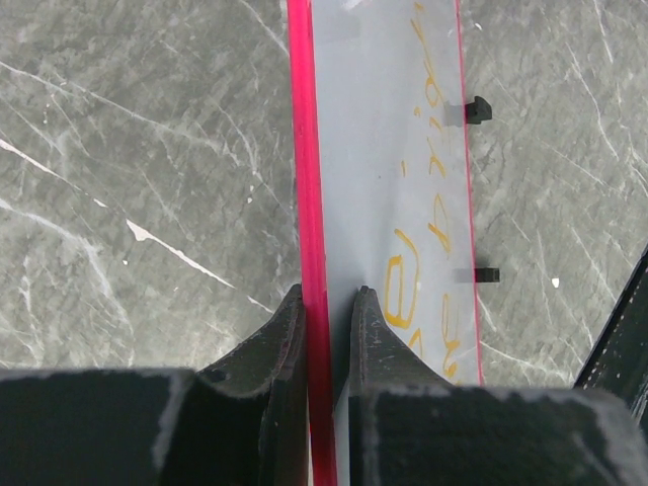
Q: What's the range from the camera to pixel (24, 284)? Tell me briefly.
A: Somewhere near 351 mm.
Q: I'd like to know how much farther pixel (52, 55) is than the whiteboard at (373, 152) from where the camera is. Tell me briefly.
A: 193 mm more distance.
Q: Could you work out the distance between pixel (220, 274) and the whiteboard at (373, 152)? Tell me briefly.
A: 238 mm or so.
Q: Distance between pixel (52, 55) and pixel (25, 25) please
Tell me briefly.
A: approx 29 mm
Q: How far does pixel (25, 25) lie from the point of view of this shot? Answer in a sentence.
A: Pixel (25, 25) sits about 359 mm away.
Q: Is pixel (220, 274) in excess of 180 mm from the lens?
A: yes
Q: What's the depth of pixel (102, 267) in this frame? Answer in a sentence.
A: The camera is 360 mm from pixel (102, 267).
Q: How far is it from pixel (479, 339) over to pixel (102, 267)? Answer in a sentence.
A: That's roughly 334 mm.
